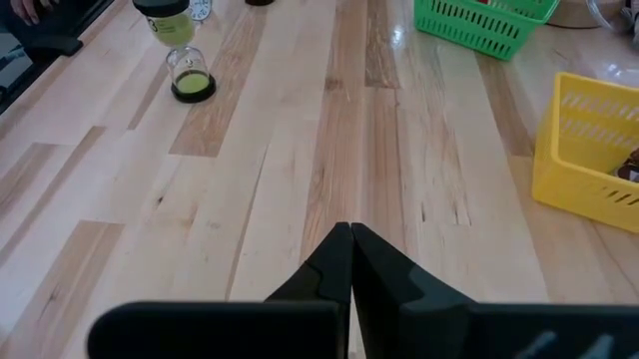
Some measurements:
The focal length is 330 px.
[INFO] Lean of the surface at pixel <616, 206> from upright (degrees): 11
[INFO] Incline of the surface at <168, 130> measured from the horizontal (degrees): 0
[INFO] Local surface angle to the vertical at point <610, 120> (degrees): 9
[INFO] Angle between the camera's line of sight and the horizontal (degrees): 54
